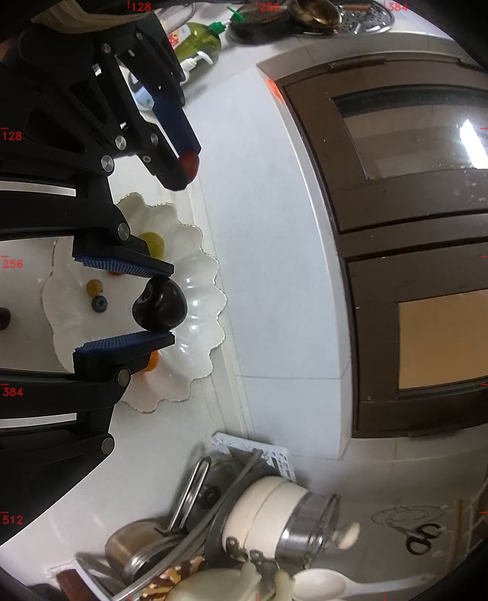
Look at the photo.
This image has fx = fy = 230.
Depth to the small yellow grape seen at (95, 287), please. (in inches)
10.1 inches
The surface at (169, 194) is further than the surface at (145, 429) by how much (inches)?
3.9 inches
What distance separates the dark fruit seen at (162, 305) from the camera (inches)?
4.4 inches
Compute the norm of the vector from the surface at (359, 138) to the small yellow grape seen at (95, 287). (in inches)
18.7 inches
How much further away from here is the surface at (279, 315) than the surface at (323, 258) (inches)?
2.2 inches
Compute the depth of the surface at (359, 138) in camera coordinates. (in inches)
10.9 inches
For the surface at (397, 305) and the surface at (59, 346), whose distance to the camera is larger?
the surface at (397, 305)
